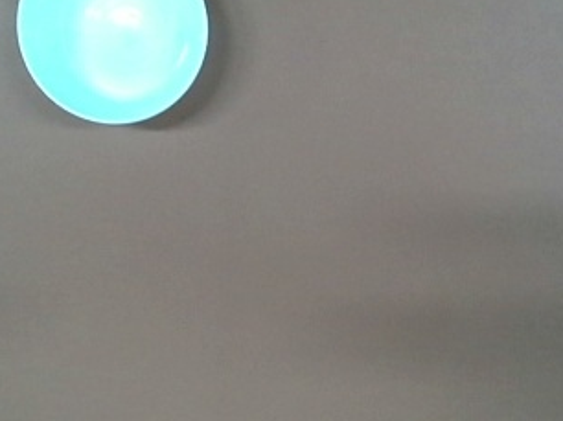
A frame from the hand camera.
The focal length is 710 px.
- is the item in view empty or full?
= looks empty
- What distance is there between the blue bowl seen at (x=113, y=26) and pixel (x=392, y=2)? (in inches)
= 8
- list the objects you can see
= Just a light blue bowl on a plain grey surface.
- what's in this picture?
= A bright turquoise bowl sits at the top left, partly cut off by the frame, on an otherwise bare grey surface.
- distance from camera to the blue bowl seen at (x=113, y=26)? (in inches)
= 19
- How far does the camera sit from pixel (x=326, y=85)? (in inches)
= 19
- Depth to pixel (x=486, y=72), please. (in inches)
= 19
